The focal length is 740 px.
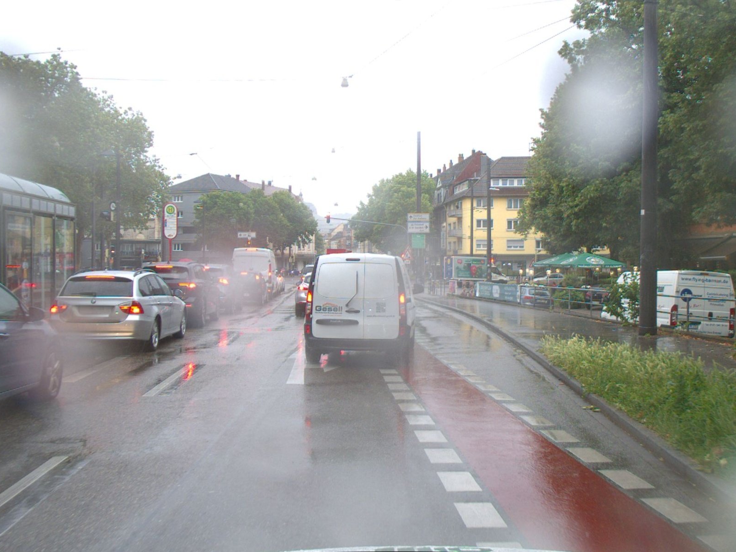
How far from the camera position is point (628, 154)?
3484 centimetres

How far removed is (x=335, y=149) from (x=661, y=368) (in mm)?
50960

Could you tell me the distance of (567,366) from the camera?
10.2m

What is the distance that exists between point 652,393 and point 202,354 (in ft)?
26.8

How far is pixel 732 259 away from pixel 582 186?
83.0 ft

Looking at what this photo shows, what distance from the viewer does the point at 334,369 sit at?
11.6m

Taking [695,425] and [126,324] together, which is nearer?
[695,425]

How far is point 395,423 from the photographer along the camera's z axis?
37.4 feet

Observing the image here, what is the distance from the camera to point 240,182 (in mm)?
60066

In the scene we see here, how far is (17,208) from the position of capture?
14.9 meters

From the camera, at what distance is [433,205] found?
191ft

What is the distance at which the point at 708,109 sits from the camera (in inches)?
1083

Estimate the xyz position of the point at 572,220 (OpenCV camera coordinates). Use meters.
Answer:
(10.10, -2.63, 36.33)

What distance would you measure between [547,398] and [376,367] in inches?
126

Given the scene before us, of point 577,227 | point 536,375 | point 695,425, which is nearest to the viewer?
point 695,425

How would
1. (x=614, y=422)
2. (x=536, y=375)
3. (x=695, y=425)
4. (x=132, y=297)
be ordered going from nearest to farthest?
(x=695, y=425)
(x=614, y=422)
(x=536, y=375)
(x=132, y=297)

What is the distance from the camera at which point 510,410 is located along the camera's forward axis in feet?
26.9

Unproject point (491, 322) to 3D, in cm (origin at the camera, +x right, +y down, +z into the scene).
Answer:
(358, 129, 2138)

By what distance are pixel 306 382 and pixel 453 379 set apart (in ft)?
7.15

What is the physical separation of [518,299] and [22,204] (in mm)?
21167

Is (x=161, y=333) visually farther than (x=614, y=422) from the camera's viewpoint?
Yes

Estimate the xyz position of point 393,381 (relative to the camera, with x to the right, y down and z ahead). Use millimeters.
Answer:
(382, 1480, 10903)

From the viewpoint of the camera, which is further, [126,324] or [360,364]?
[126,324]
